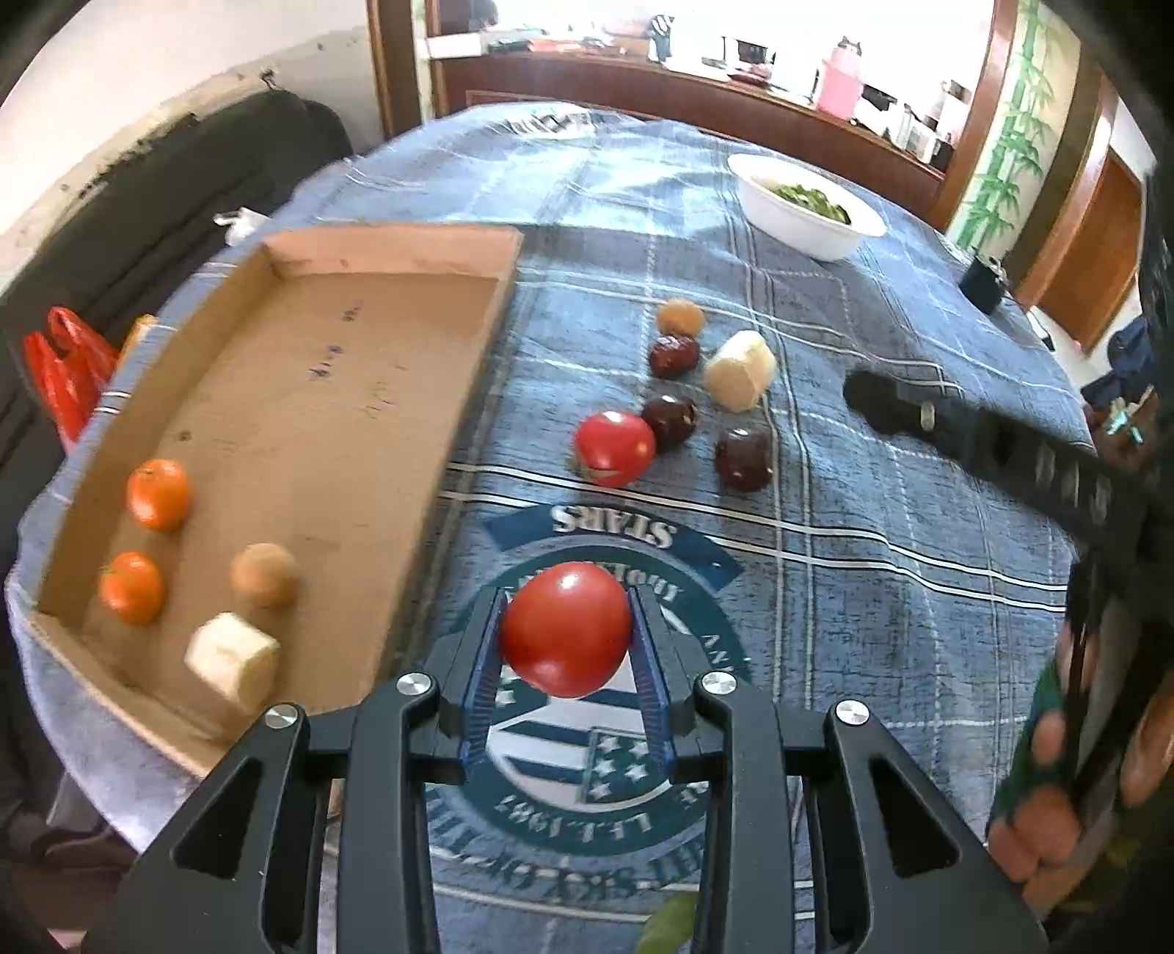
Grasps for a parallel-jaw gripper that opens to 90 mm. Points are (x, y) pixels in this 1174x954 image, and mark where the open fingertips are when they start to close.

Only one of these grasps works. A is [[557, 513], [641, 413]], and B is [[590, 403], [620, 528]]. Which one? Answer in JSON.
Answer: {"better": "B", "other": "blocked"}

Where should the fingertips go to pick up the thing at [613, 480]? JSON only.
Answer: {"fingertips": [[543, 435], [677, 489]]}

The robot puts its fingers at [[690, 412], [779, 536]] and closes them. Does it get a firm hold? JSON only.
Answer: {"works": false, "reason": "blocked"}

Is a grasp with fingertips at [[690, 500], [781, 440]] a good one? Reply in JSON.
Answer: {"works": true}

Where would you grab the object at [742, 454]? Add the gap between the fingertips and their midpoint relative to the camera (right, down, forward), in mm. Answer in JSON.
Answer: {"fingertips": [[680, 463], [788, 473]], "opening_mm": 54, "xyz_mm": [78, -6, 193]}

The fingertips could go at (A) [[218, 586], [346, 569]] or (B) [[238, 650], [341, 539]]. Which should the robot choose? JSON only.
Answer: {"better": "A", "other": "blocked"}

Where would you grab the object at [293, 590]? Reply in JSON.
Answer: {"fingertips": [[232, 561], [330, 602]]}

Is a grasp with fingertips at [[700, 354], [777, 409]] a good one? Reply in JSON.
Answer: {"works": true}

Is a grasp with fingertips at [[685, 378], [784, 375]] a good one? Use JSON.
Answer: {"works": true}

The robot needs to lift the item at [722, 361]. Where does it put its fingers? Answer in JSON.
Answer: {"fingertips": [[699, 353], [779, 407]]}

